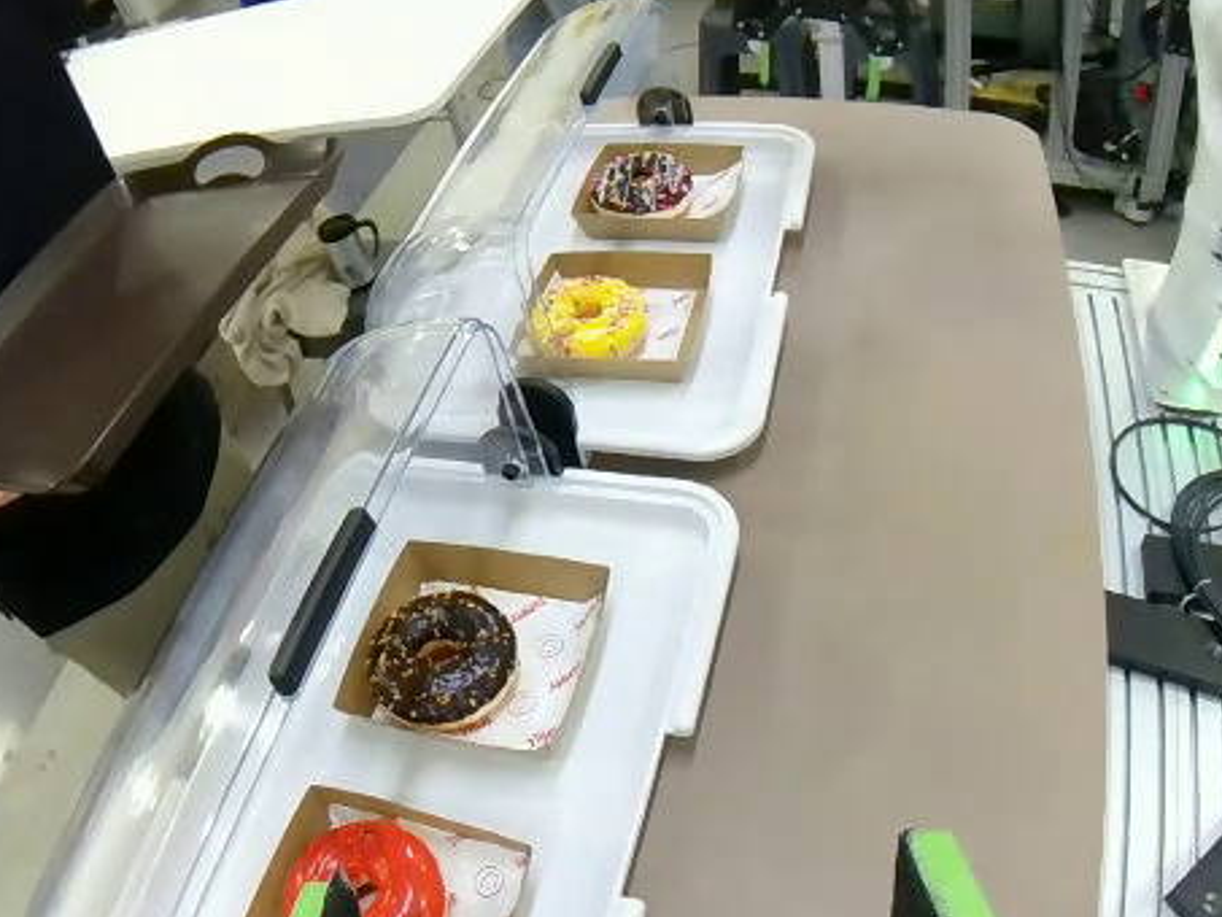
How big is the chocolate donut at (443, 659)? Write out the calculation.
Actual size ≈ 9.0 cm
Edge pixels: (370, 660), (516, 660)
Apparent size = 516 - 370 = 146 px
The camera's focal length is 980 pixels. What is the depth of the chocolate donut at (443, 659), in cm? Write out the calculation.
Depth = focal length · actual size / apparent size = 980 · 9.0 / 146 = 60.4 cm
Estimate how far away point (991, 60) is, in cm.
229.6
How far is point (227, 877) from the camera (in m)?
0.54
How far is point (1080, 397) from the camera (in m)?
0.65
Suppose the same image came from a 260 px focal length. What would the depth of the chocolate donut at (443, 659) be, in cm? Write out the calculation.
Depth = focal length · actual size / apparent size = 260 · 9.0 / 146 = 16.0 cm
